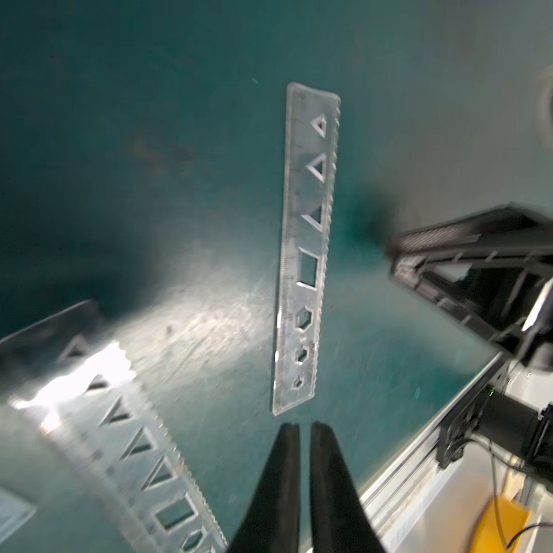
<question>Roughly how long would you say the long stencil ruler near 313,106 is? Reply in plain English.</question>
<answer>That's around 15.9 cm.</answer>
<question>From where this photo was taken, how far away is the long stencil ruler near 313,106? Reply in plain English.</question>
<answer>I'd say 14.4 cm.</answer>
